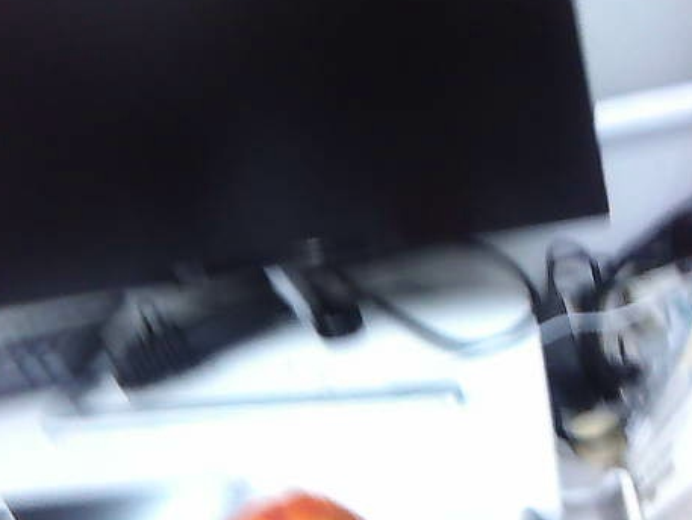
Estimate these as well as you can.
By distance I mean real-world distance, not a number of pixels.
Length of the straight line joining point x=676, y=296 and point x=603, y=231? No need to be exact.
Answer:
11 cm
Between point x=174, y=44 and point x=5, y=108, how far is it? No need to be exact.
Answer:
14 cm
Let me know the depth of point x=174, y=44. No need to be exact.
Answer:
42 cm
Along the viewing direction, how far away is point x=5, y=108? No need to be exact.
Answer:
46 cm
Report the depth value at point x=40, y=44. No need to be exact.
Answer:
44 cm
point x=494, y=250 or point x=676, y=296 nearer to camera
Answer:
Point x=676, y=296
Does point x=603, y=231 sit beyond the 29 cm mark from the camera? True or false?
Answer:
True
